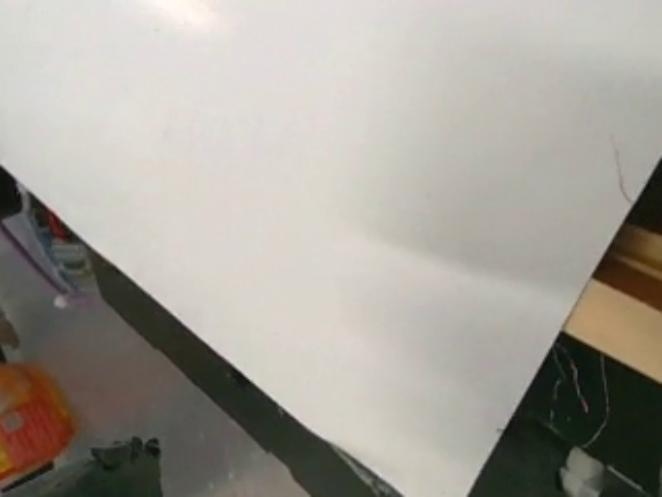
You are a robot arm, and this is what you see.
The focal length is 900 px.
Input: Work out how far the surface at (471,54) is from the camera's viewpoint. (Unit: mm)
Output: 166 mm.
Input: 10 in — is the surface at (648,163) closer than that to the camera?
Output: Yes.
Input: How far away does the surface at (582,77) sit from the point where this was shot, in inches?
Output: 5.9 in.
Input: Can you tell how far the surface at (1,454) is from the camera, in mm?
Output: 743 mm.
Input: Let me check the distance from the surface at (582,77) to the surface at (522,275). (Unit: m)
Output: 0.043 m.
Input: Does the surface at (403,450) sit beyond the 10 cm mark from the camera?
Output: Yes.
